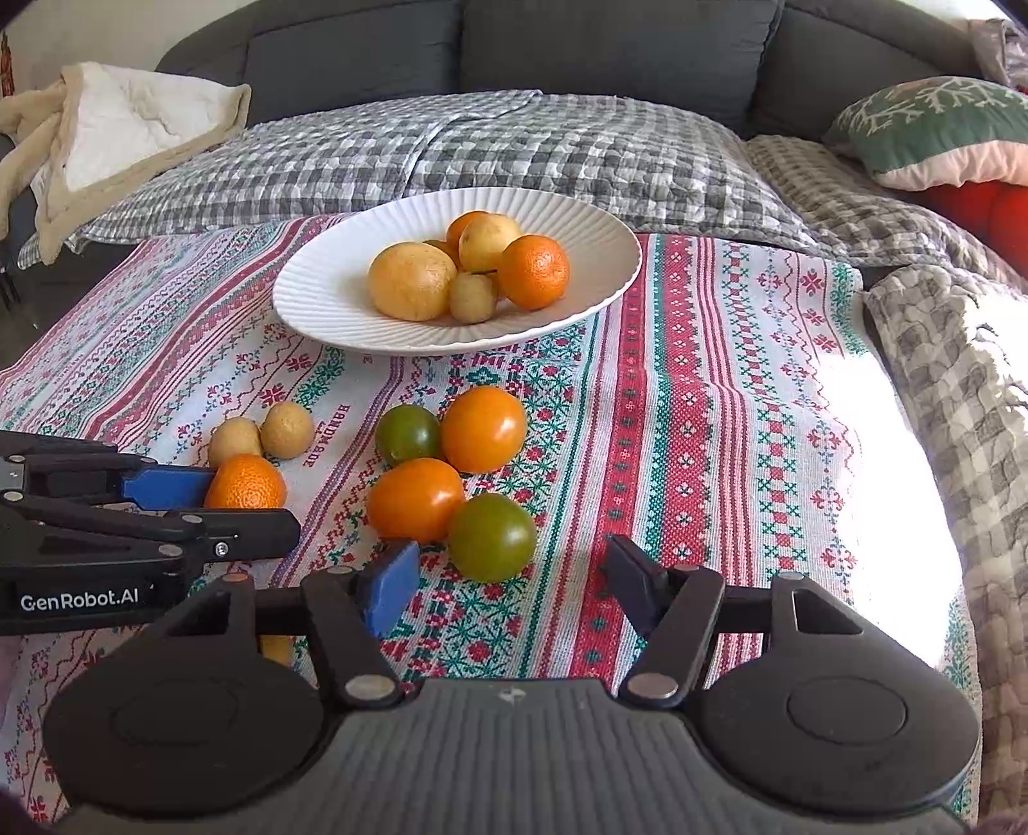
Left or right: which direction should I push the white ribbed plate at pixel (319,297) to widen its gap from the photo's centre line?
Left.
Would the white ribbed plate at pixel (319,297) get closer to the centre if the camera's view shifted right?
No.
